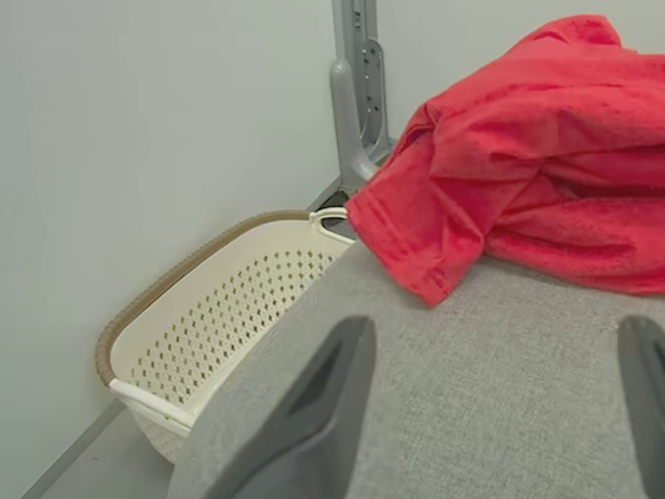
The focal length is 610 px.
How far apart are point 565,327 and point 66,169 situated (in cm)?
43.6

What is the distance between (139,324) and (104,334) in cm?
3.5

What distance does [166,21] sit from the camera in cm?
61.1

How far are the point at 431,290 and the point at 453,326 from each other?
2.2cm

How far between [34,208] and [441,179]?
1.207 ft

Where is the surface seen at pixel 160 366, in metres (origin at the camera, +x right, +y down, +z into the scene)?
(-0.165, 0.116, 0.646)

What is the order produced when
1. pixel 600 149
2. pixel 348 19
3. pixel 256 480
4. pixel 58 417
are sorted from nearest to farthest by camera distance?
1. pixel 256 480
2. pixel 600 149
3. pixel 58 417
4. pixel 348 19

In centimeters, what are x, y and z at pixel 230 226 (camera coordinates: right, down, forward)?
(-11.3, -2.5, 75.7)

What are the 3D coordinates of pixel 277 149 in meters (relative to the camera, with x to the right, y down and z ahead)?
(-0.063, -0.124, 0.811)

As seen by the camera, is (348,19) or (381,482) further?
(348,19)

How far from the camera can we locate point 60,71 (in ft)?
1.749

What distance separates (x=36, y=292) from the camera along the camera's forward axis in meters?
0.554

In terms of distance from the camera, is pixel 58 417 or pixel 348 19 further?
pixel 348 19

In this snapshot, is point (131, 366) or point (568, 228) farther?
point (131, 366)

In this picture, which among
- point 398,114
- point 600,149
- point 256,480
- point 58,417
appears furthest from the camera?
point 398,114

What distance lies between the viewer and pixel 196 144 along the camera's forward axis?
680 millimetres

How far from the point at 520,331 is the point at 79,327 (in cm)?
44.4

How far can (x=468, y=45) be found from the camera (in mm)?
900

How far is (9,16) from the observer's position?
1.601 feet

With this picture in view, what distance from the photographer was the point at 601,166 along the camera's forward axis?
0.905 feet

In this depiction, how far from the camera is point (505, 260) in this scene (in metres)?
0.318

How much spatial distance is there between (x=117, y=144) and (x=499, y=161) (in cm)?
41.3

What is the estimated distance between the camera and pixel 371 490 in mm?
238
